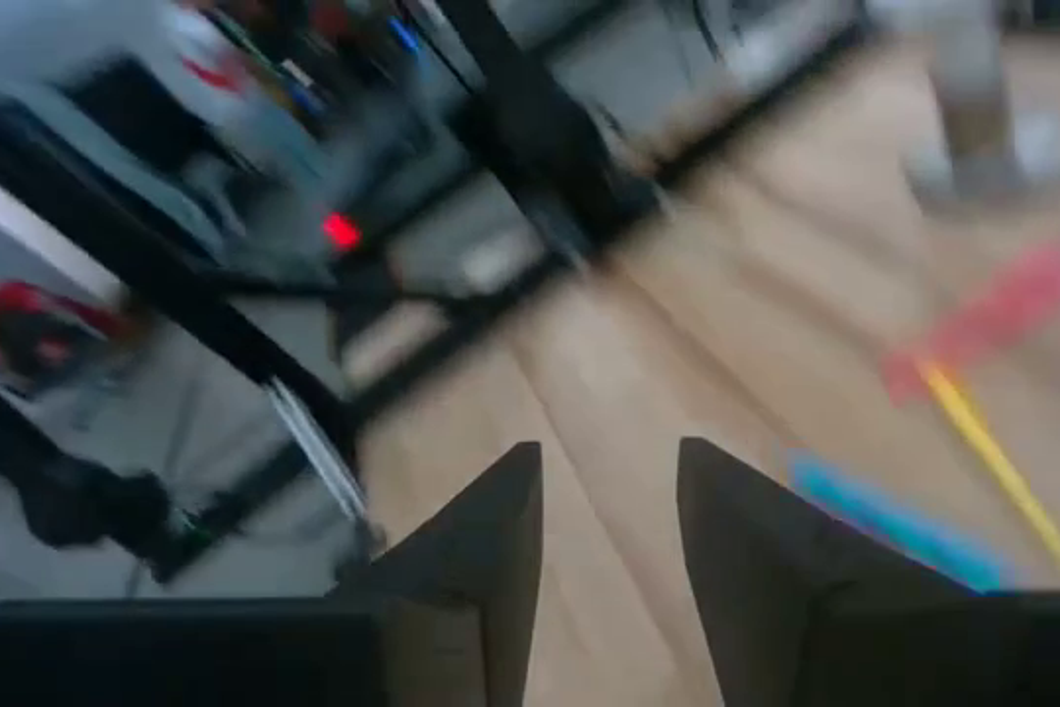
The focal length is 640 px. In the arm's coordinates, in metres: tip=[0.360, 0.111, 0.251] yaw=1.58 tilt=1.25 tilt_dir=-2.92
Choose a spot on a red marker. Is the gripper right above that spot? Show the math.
Red marker: pixel (1002, 313)
Spot straight below the gripper: below the image
Error right in the image ≈ 0.139 m
Error up in the image ≈ 0.237 m
Image right, in the arm's axes = (cos(yaw), sin(yaw)) = (cos(1.58), sin(1.58)) = (-0.009, 1.000)
Image up, in the arm's axes = (-sin(yaw), cos(yaw)) = (-1.000, -0.009)
Move = error right · image right + error up · image up = 0.139 · (-0.009, 1.000) + 0.237 · (-1.000, -0.009) = (-0.238, 0.137) m
Goal = tip + move = (0.360, 0.111) + (-0.238, 0.137) = (0.122, 0.248) m
Distance to move = √((-0.238)² + 0.137²) = 0.275 m
Lined up (within 0.02 m)? 0.275 ≥ 0.02, so no
